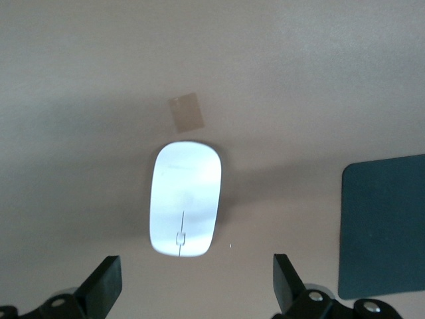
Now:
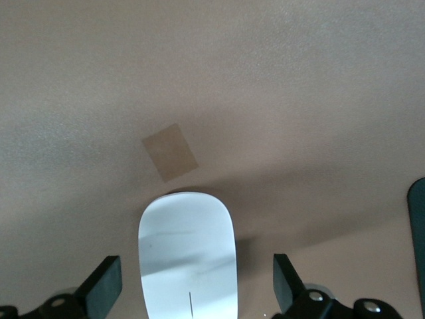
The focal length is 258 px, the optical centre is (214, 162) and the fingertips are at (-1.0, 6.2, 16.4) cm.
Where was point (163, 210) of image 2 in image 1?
[175, 151]
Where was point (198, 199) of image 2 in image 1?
[201, 148]
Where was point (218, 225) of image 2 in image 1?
[211, 168]
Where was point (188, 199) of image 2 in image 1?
[194, 147]
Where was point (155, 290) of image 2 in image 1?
[159, 207]
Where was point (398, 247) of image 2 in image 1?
[330, 210]
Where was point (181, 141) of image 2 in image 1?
[196, 106]
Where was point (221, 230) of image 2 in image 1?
[213, 172]
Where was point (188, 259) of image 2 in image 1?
[187, 188]
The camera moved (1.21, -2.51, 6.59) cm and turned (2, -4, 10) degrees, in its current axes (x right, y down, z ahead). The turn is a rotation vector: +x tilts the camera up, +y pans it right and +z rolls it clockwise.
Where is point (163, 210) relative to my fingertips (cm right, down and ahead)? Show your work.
Match in image 1: (175, 151)
Lens distortion: small
Without the rotation = (175, 151) rotated by (-2, 4, -10) degrees = (193, 165)
Parallax in y = 165 - 210 = -45 px
Pixels from centre = 165 - 162 = 3 px
Depth = (focal length · move down - pixels from centre · move ahead) / parallax = (258 · (-2.51) - 3 · 6.59) / (-45) = (-647.58 - 19.77) / (-45) = -667.35 / (-45) = 14.8 cm
Right of the camera = (x - centre x) · depth / focal length = (163 - 214) · 14.8 / 258 = -2.9 cm
Down from the camera = (y - centre y) · depth / focal length = (210 - 162) · 14.8 / 258 = 2.8 cm
Offset = (right, down, depth) - fingertips = (-2.9, 2.8, 14.8) - (-1.0, 6.2, 16.4) = (-1.9, -3.4, -1.6) cm
If I closed now, would that point be between the fingertips? no
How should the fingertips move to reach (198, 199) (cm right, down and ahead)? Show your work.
Match in image 1: (201, 148)
Lens distortion: small
Without the rotation = (201, 148) rotated by (-2, 4, -10) degrees = (217, 158)
Parallax in y = 158 - 199 = -41 px
Pixels from centre = 158 - 162 = -4 px
Depth = (focal length · move down - pixels from centre · move ahead) / parallax = (258 · (-2.51) - (-4) · 6.59) / (-41) = (-647.58 - (-26.36)) / (-41) = -621.22 / (-41) = 15.2 cm
Right of the camera = (x - centre x) · depth / focal length = (198 - 214) · 15.2 / 258 = -0.9 cm
Down from the camera = (y - centre y) · depth / focal length = (199 - 162) · 15.2 / 258 = 2.2 cm
Offset = (right, down, depth) - fingertips = (-0.9, 2.2, 15.2) - (-1.0, 6.2, 16.4) = (0.1, -4.0, -1.2) cm
If I closed now, would that point be between the fingertips? no
